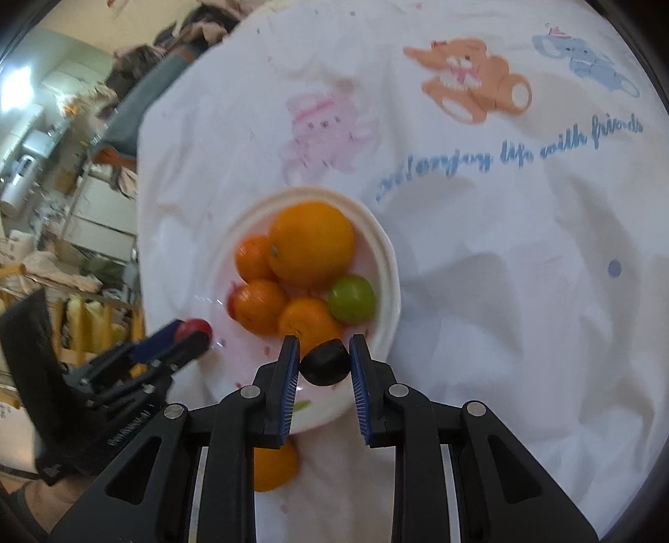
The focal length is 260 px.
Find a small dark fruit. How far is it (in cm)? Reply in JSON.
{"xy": [325, 362], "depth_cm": 11.3}
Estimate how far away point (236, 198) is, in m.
0.27
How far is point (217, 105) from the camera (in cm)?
36.2
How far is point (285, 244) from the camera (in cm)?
16.2
